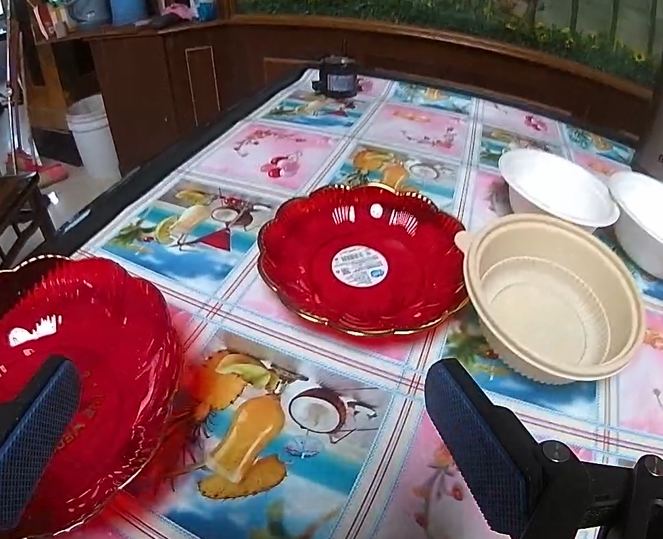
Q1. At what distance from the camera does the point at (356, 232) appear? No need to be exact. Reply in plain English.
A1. From the lens, the point at (356, 232) is about 0.3 m away.

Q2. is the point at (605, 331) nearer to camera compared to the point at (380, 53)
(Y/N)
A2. Y

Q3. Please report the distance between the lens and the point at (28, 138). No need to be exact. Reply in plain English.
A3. Measured from the camera, the point at (28, 138) is 1.8 m away.

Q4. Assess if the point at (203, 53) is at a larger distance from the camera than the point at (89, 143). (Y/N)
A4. N

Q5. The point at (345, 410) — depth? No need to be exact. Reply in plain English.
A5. The point at (345, 410) appears at a camera distance of 0.2 m.

